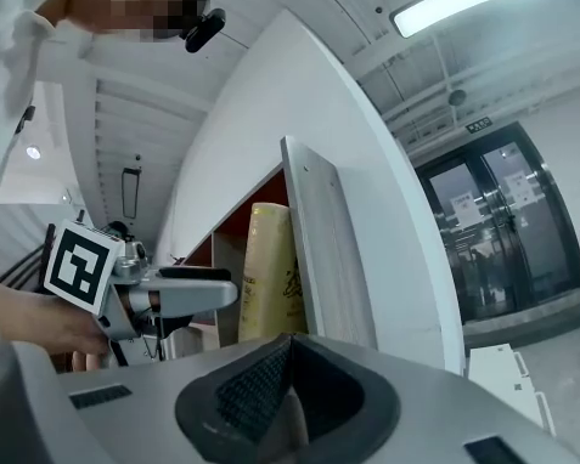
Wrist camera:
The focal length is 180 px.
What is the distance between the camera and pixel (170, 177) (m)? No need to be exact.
around 2.30 metres
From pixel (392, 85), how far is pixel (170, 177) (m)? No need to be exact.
around 2.95 metres
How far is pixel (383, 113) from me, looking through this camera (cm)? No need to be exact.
around 174 centimetres
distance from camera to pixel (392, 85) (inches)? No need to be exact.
around 58 inches
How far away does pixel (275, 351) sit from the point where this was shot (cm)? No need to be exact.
around 9 centimetres
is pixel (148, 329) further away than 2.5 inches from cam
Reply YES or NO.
YES
